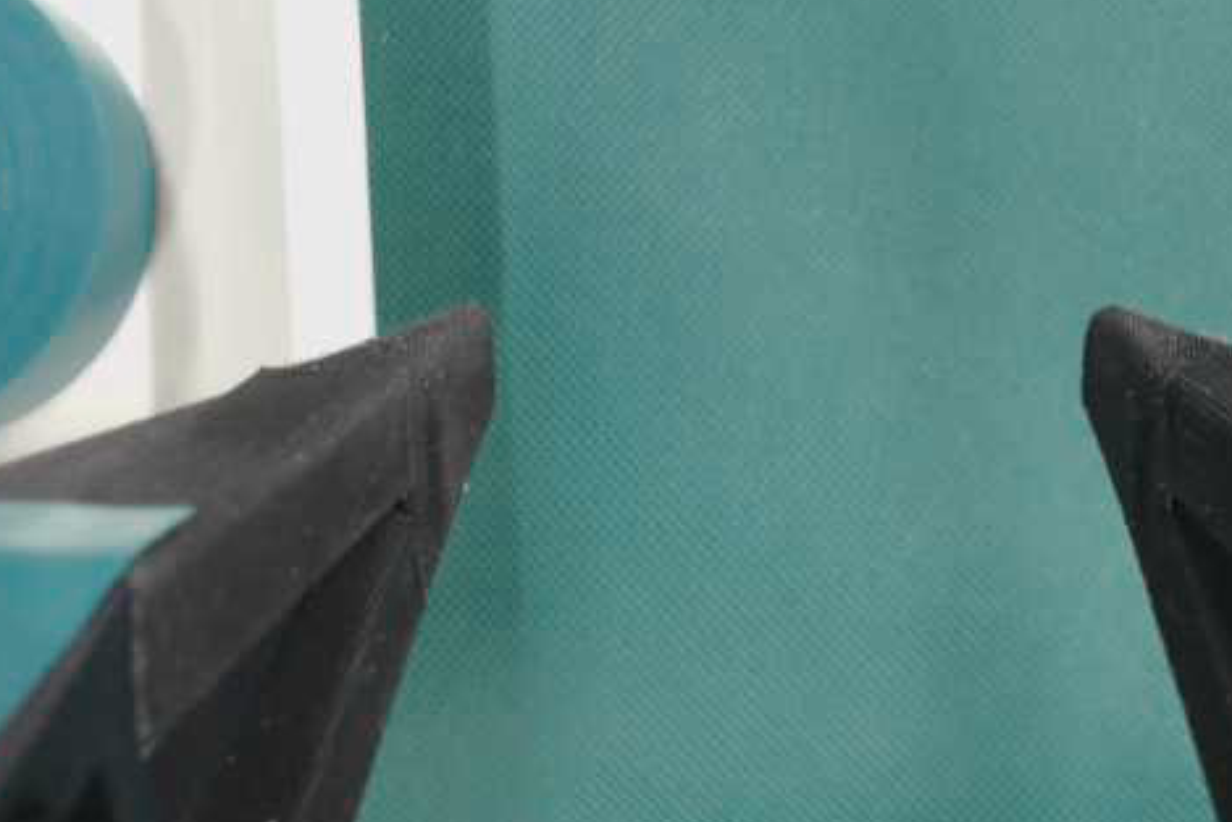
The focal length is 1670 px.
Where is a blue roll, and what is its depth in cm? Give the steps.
Position in the image: (43, 187)
Edges: (39, 6), (39, 403)
Size in pixels = 403 − 6 = 397 px
True size ≈ 5.4 cm
Distance from the camera = focal length × true size / size in pixels = 1670 × 5.4 / 397 = 22.7 cm
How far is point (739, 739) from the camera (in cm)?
23.7
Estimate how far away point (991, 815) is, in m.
0.235
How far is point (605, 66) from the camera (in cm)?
24.5
